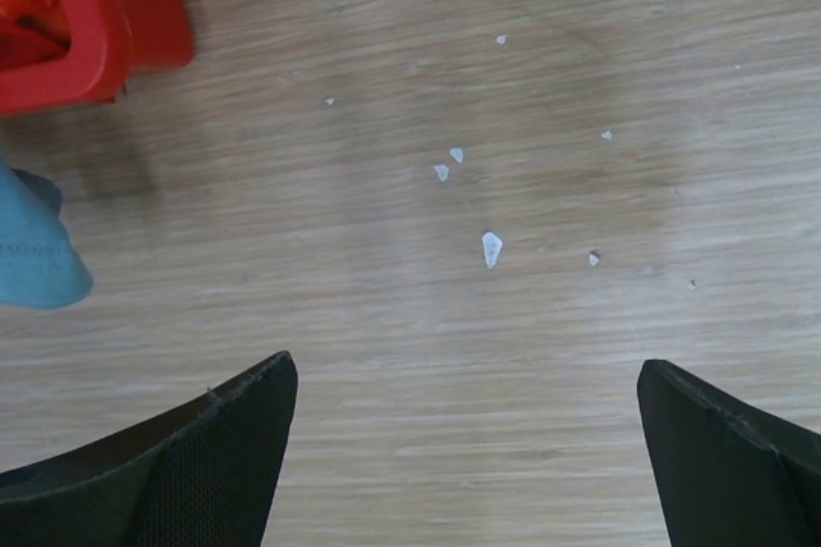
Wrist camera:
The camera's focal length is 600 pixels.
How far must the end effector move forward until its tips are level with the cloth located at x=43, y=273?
Something like 6.9 centimetres.
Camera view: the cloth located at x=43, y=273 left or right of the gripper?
Looks like left.
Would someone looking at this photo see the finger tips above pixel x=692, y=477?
Yes.
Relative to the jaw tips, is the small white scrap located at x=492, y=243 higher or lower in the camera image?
In the camera image, the small white scrap located at x=492, y=243 appears higher than the jaw tips.
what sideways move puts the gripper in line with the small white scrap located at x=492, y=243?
Just about 0.7 centimetres right.
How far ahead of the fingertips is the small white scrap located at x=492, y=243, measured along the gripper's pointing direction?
11.3 centimetres or so.
